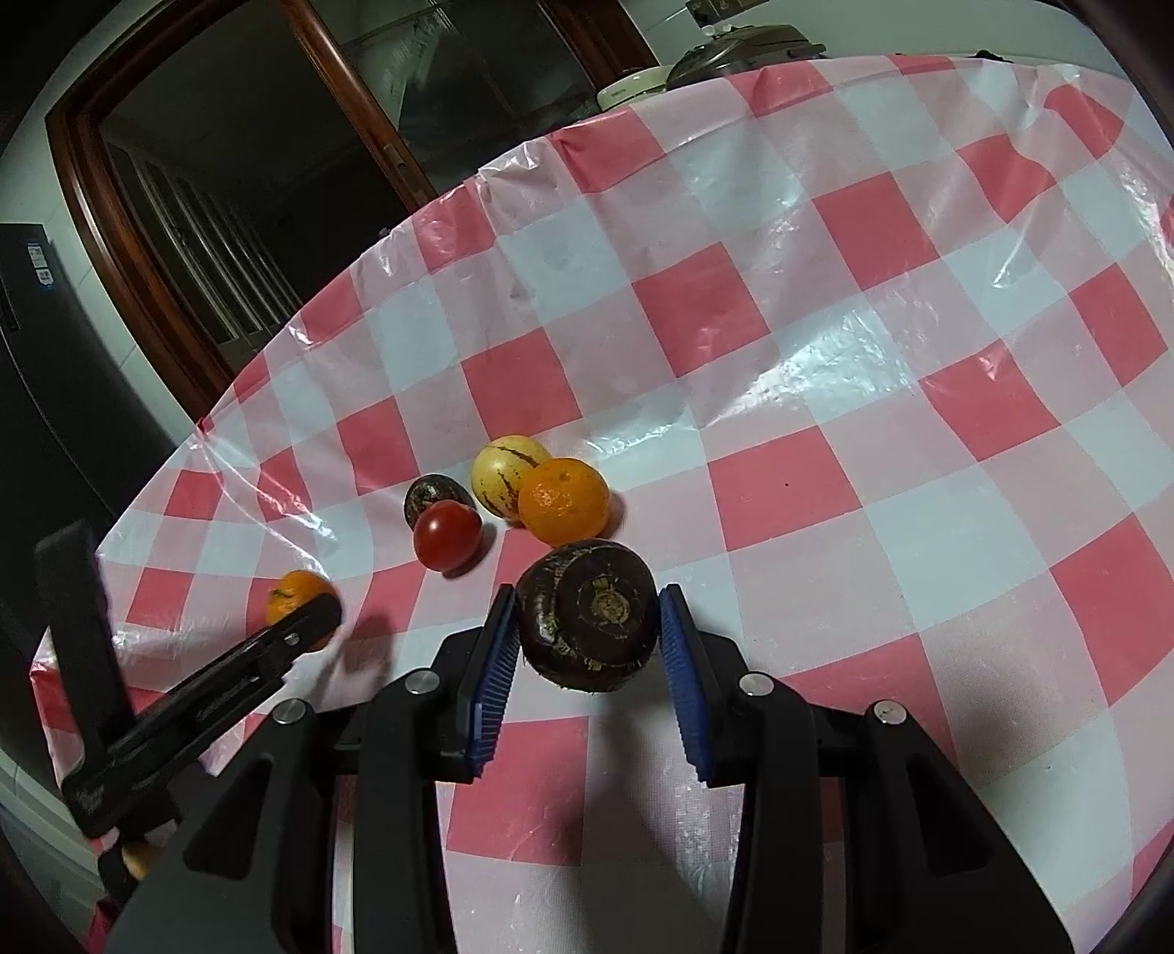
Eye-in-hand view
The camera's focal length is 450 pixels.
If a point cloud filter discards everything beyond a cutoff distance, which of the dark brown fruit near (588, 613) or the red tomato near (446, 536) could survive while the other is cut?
the dark brown fruit

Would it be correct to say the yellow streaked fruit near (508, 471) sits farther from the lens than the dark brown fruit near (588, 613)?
yes

